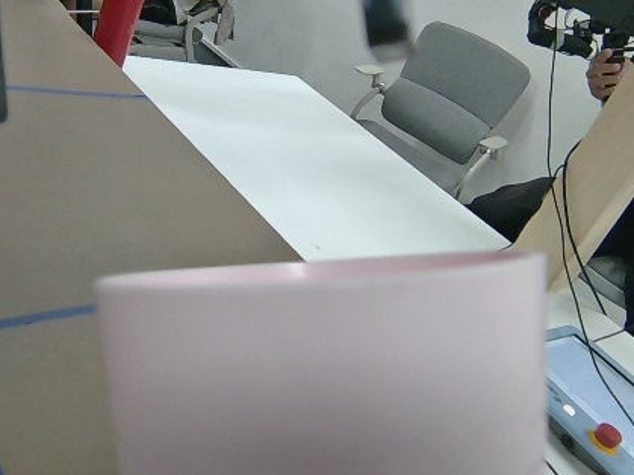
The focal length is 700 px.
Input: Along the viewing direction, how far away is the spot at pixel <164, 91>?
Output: 130.9 cm.
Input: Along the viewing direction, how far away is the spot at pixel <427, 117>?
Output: 262.1 cm.
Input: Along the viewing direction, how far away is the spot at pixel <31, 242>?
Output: 61.8 cm.
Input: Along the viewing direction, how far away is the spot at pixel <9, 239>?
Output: 60.9 cm.
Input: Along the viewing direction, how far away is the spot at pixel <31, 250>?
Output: 61.0 cm.
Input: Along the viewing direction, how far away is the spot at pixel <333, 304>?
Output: 15.5 cm.
